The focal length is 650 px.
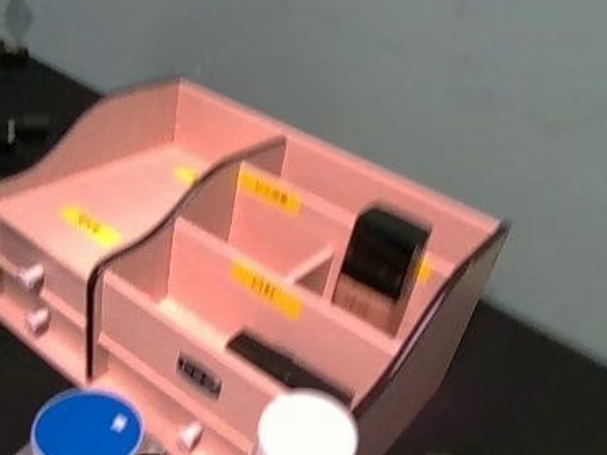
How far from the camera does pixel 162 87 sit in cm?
49.6

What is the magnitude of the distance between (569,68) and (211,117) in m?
0.27

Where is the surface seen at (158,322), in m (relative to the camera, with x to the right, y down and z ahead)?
(-0.078, 0.051, 0.342)

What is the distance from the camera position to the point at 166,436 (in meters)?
0.38

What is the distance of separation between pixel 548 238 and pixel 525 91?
0.12 meters

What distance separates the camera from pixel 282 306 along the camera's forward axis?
0.36 m

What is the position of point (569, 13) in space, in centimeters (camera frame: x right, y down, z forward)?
(19.3, -15.4, 49.0)

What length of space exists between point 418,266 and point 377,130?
0.27 metres

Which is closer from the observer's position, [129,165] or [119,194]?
[119,194]

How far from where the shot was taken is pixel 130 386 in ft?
1.28

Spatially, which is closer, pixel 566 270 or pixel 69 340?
pixel 69 340

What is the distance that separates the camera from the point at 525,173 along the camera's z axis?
1.787 ft

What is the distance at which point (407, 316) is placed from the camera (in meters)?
0.39

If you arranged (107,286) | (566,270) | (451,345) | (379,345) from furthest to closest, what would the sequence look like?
(566,270) → (451,345) → (107,286) → (379,345)

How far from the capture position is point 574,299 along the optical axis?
0.55 metres

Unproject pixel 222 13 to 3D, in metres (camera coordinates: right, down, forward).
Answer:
(-0.084, -0.220, 0.677)

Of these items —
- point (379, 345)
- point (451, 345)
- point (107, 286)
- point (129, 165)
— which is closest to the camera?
point (379, 345)

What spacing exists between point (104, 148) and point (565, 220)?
14.46 inches

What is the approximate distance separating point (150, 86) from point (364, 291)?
0.783 feet

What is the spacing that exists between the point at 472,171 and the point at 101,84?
1.637 feet

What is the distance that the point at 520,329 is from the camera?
0.55m

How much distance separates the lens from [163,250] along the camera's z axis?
15.64 inches

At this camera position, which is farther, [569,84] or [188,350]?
[569,84]
